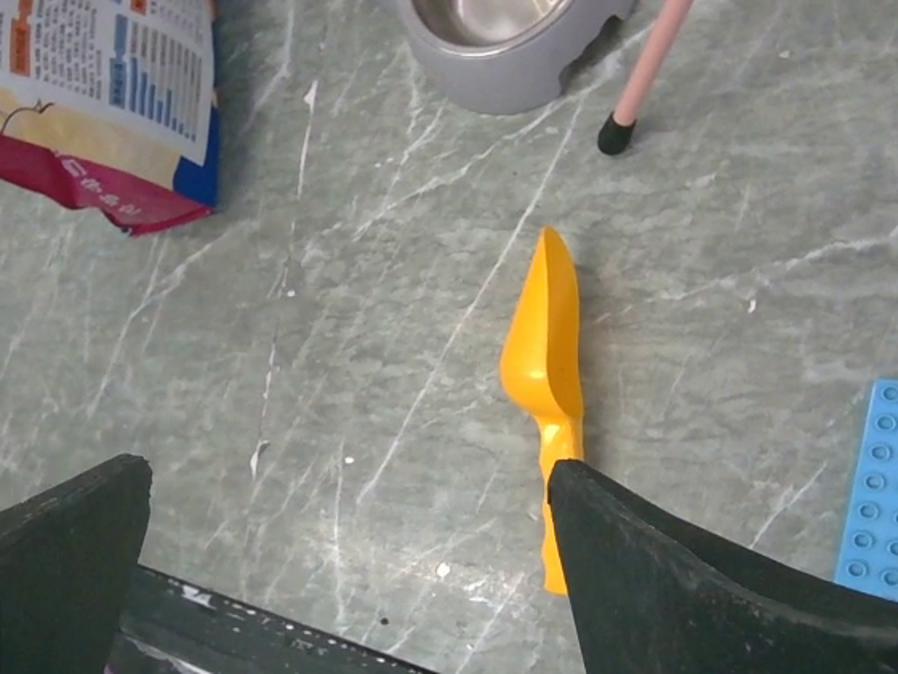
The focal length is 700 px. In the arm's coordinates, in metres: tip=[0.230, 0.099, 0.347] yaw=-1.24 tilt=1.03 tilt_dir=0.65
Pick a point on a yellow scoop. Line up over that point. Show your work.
Yellow scoop: at (541, 377)
Where the gripper would land: (606, 446)
Offset right in the image ≈ -0.027 m
Offset up in the image ≈ 0.042 m
Image right, in the arm's axes = (cos(yaw), sin(yaw)) = (cos(-1.24), sin(-1.24)) = (0.325, -0.946)
Image up, in the arm's axes = (-sin(yaw), cos(yaw)) = (0.946, 0.325)
Move = offset right × image right + offset up × image up = -0.027 × (0.325, -0.946) + 0.042 × (0.946, 0.325) = (0.031, 0.039) m
Goal = tip + move = (0.230, 0.099) + (0.031, 0.039) = (0.261, 0.138) m
Length of the move = √(0.031² + 0.039²) = 0.050 m
Lined up to begin with (within 0.02 m)? 0.050 ≥ 0.02, so no
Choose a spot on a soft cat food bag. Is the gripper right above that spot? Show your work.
Soft cat food bag: at (56, 88)
Where the gripper would land: (606, 446)
Offset right in the image ≈ -0.308 m
Offset up in the image ≈ 0.232 m
Image right, in the arm's axes = (cos(yaw), sin(yaw)) = (cos(-1.24), sin(-1.24)) = (0.325, -0.946)
Image up, in the arm's axes = (-sin(yaw), cos(yaw)) = (0.946, 0.325)
Move = offset right × image right + offset up × image up = -0.308 × (0.325, -0.946) + 0.232 × (0.946, 0.325) = (0.119, 0.367) m
Goal = tip + move = (0.230, 0.099) + (0.119, 0.367) = (0.349, 0.466) m
Length of the move = √(0.119² + 0.367²) = 0.386 m
Lined up (within 0.02 m)? 0.386 ≥ 0.02, so no
